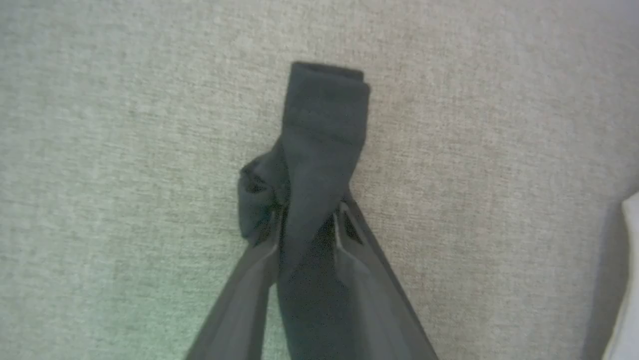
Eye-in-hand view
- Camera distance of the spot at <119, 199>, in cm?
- 9.3 cm
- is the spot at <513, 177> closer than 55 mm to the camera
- No
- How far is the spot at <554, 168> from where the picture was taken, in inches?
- 4.6 in
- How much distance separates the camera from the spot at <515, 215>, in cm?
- 11.2 cm
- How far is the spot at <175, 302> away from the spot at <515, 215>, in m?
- 0.153 m
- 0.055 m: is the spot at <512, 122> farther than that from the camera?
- Yes
